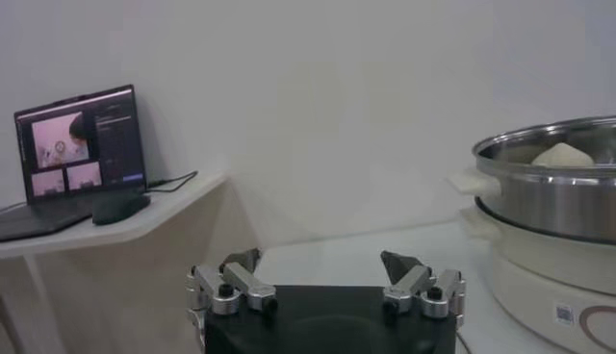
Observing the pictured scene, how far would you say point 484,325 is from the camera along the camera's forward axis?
420 millimetres

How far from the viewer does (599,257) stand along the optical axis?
0.994 feet

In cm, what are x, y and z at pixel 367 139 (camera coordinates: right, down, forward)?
(13.0, -8.8, 71.3)

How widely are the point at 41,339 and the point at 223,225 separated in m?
0.77

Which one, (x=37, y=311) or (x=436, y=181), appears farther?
(x=37, y=311)

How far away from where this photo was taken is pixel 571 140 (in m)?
0.47

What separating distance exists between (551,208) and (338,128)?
1.504 ft

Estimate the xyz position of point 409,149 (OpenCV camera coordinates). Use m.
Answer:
(0.223, -0.064, 0.706)

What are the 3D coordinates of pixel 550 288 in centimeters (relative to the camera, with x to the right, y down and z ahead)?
(26.9, 12.3, 35.0)

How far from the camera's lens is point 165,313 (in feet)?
2.96

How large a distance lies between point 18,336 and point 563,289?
1.44 m

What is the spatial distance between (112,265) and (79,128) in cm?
39.1

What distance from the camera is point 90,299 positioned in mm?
932

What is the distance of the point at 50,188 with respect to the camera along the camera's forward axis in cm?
80.1

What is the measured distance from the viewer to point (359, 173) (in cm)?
73.4

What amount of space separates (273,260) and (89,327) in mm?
690

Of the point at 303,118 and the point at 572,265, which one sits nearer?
the point at 572,265

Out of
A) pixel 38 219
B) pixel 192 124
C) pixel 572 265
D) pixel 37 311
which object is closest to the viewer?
pixel 572 265

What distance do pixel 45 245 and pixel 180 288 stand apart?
43.4cm

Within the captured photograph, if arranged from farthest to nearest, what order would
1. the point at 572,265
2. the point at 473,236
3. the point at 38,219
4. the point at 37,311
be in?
the point at 37,311 → the point at 38,219 → the point at 473,236 → the point at 572,265

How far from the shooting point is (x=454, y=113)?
2.213ft

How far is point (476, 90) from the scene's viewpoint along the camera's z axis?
658 millimetres

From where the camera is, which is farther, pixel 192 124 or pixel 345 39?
pixel 192 124
